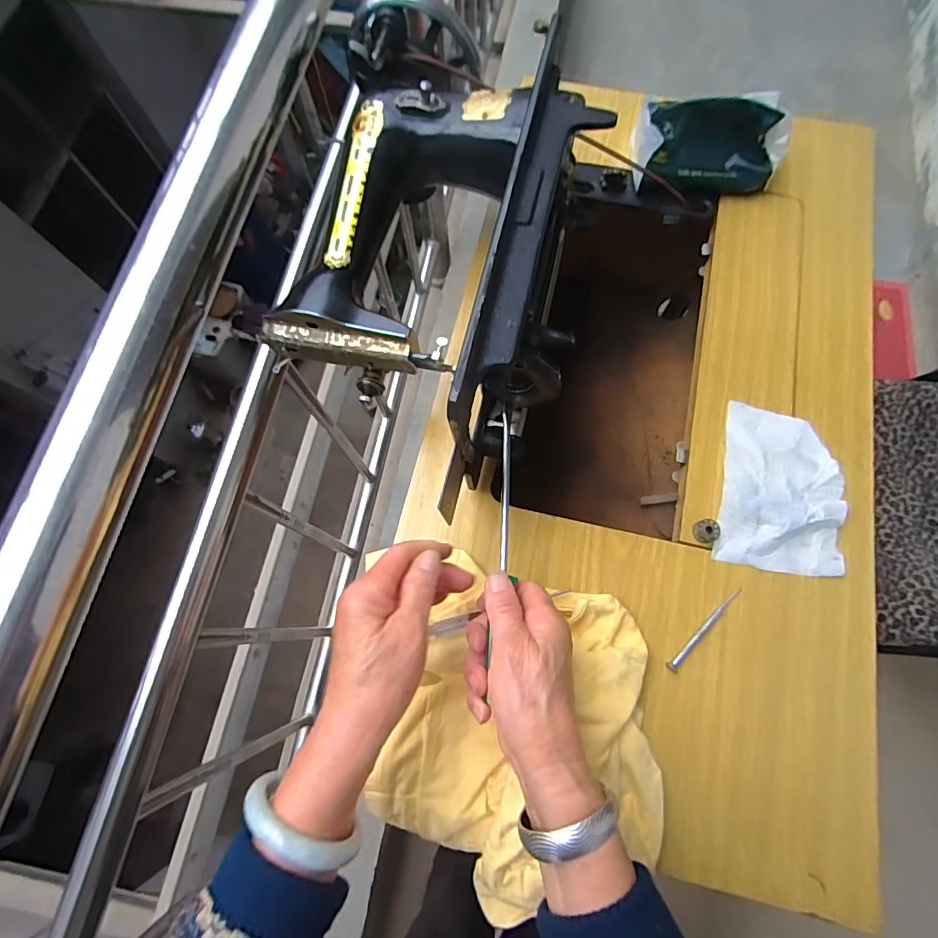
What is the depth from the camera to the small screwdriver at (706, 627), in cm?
42.9
